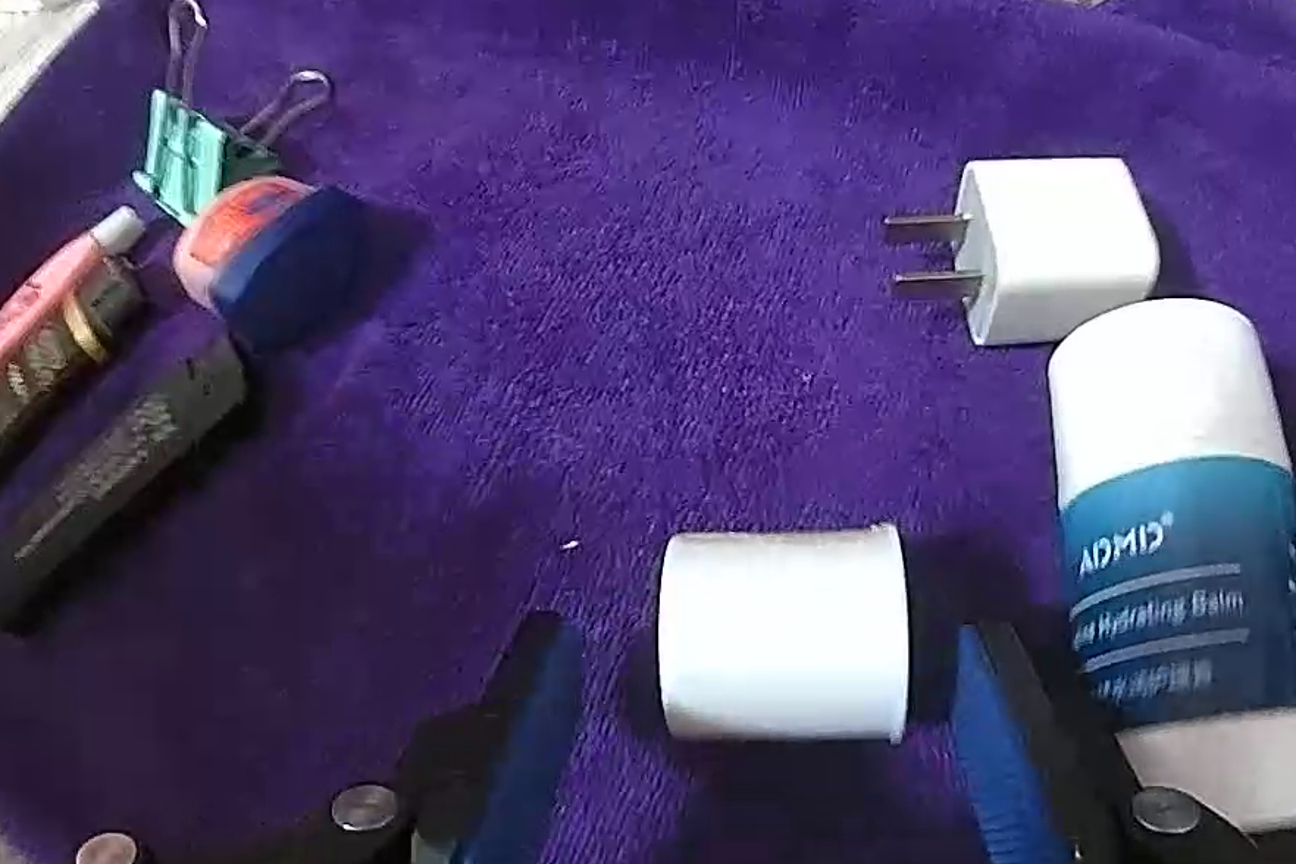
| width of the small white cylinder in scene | 3.2 cm. |
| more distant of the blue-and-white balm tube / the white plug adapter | The white plug adapter. |
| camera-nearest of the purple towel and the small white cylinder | The small white cylinder. |
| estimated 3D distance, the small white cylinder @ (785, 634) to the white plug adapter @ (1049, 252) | 7.3 cm. |
